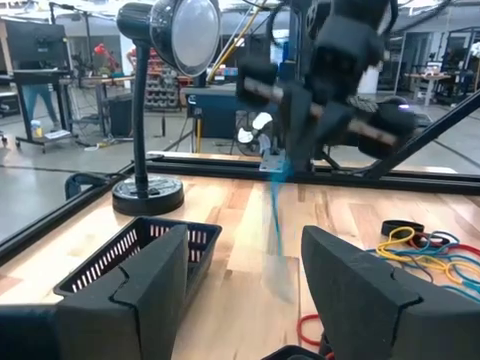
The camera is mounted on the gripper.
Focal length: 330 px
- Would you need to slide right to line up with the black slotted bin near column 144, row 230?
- no
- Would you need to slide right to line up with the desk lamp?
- no
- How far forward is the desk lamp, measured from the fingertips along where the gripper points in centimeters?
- 37.3 cm
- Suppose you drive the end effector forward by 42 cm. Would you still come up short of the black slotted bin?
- no
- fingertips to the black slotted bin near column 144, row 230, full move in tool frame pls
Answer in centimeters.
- left: 10.1 cm / down: 13.8 cm / forward: 26.2 cm
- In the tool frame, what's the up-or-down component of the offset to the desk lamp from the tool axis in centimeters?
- up: 10.6 cm
